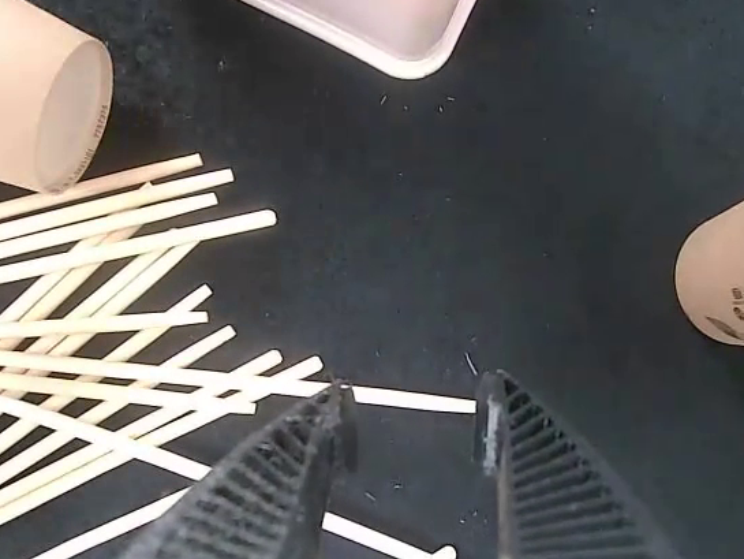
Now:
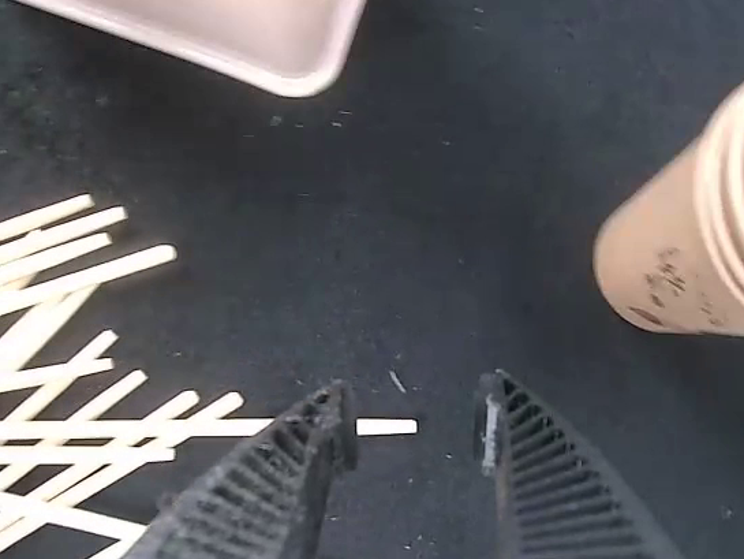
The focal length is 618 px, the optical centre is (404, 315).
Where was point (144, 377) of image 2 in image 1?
[233, 333]
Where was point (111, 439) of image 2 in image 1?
[198, 387]
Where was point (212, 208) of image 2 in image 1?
[312, 179]
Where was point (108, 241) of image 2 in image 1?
[214, 201]
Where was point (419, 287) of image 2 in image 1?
[502, 276]
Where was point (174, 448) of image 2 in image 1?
[255, 403]
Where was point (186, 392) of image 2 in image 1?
[271, 352]
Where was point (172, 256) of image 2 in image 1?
[272, 221]
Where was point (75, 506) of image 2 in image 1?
[160, 446]
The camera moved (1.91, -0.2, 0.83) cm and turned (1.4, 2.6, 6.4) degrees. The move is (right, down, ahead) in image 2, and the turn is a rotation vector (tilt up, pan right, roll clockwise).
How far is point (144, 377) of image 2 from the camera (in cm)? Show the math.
In image 1: (233, 333)
Lens distortion: small
Corrected for the turn = (233, 333) rotated by (-1.4, -2.6, -6.4) degrees = (206, 369)
Disparity in x = 206 - 144 = 62 px
Pixels from centre = 206 - 404 = -198 px
Depth = (focal length * move right - pixels from centre * move ahead) / disparity = (618 * 1.91 - (-198) * 0.83) / 62 = (1180.38 - (-164.34)) / 62 = 1344.72 / 62 = 21.7 cm
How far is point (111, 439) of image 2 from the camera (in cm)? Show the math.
In image 1: (198, 387)
Lens distortion: small
Corrected for the turn = (198, 387) rotated by (-1.4, -2.6, -6.4) degrees = (176, 428)
Disparity in x = 176 - 111 = 65 px
Pixels from centre = 176 - 404 = -228 px
Depth = (focal length * move right - pixels from centre * move ahead) / disparity = (618 * 1.91 - (-228) * 0.83) / 65 = (1180.38 - (-189.24)) / 65 = 1369.62 / 65 = 21.1 cm
